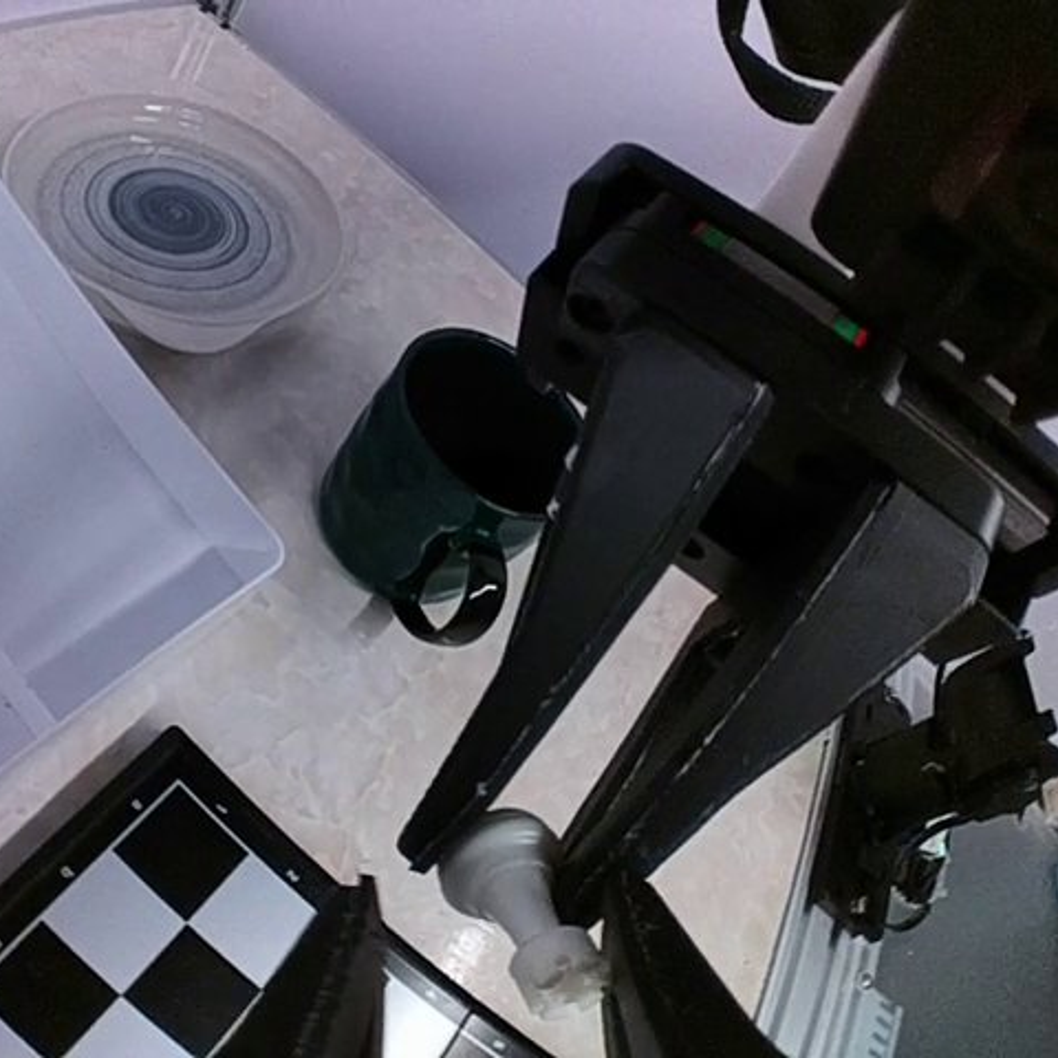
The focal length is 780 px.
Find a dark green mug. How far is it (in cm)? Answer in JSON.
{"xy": [441, 479], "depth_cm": 26.3}
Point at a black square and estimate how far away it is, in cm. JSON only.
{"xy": [177, 849], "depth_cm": 21.4}
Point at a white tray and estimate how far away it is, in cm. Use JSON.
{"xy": [5, 523], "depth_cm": 24.6}
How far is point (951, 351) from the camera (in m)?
0.10
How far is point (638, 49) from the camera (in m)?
0.46
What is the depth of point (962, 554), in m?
0.09
